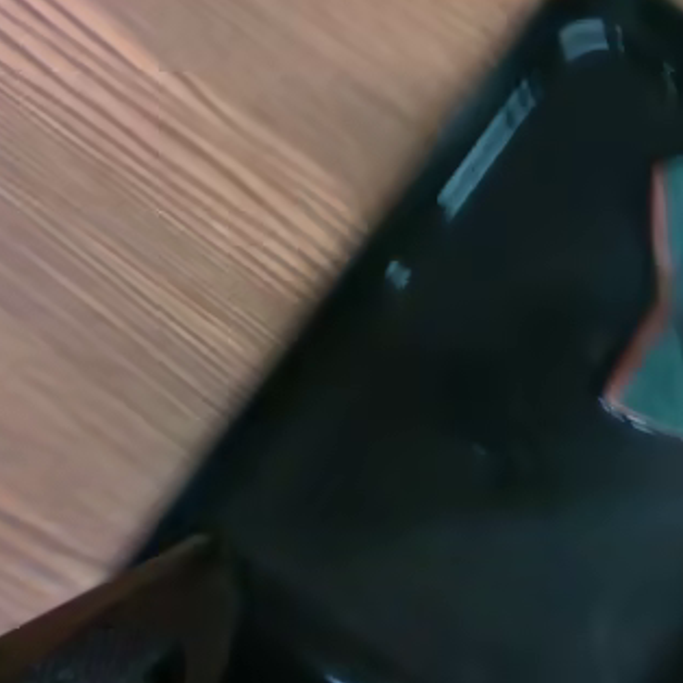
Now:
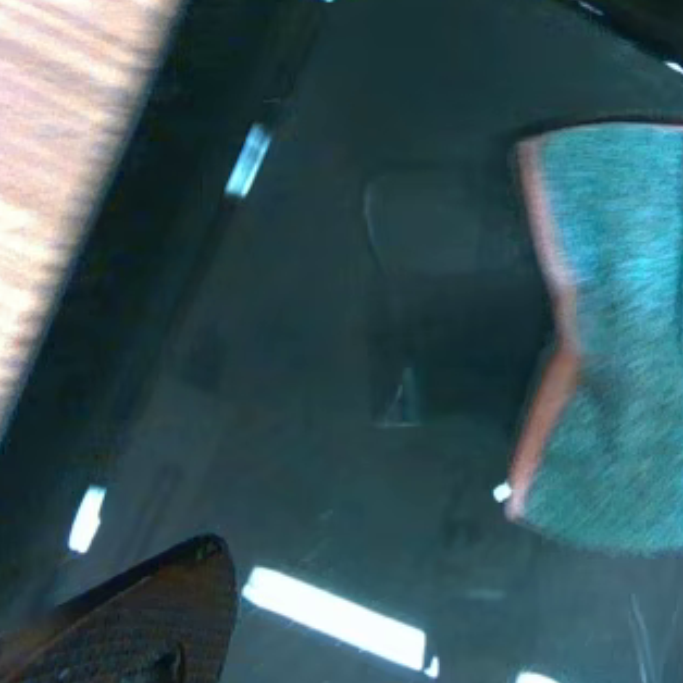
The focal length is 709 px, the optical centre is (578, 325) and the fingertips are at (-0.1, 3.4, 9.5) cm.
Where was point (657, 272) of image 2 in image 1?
out of view
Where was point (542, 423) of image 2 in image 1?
[642, 345]
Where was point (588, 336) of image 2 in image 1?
[680, 290]
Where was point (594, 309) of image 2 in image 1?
out of view
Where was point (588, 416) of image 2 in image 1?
[674, 340]
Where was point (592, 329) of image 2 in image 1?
out of view
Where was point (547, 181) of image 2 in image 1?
[668, 189]
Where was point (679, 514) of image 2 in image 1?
out of view
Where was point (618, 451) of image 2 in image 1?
out of view
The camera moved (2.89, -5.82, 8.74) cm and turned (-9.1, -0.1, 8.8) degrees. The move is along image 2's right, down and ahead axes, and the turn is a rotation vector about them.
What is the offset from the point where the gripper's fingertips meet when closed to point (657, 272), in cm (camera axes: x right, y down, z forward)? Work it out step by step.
In image 1: out of view, so can't triangulate
Estimated depth ≈ 15.6 cm
Right of the camera = (x - centre x) × depth / focal length = (657 - 578) × 15.6 / 709 = 1.7 cm
Down from the camera = (y - centre y) × depth / focal length = (272 - 325) × 15.6 / 709 = -1.2 cm
Offset = (right, down, depth) - fingertips = (1.7, -1.2, 15.6) - (-0.1, 3.4, 9.5) = (1.8, -4.6, 6.1) cm
Would closing now pinch that exact spot? no
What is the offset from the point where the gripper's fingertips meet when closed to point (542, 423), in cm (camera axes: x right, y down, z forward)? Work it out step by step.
In image 1: (642, 345)
Lens distortion: small
Without the rotation = (642, 345) rotated by (9.1, 0.1, -8.8) degrees = (637, 222)
Parallax in y = 222 - 423 = -201 px
Pixels from centre = 222 - 325 = -103 px
Depth = (focal length × move down - pixels from centre × move ahead) / parallax = (709 × (-5.82) - (-103) × 8.74) / (-201) = (-4126.38 - (-900.22)) / (-201) = -3226.16 / (-201) = 16.1 cm
Right of the camera = (x - centre x) × depth / focal length = (542 - 578) × 16.1 / 709 = -0.8 cm
Down from the camera = (y - centre y) × depth / focal length = (423 - 325) × 16.1 / 709 = 2.2 cm
Offset = (right, down, depth) - fingertips = (-0.8, 2.2, 16.1) - (-0.1, 3.4, 9.5) = (-0.7, -1.2, 6.6) cm
Would closing now pinch that exact spot? no
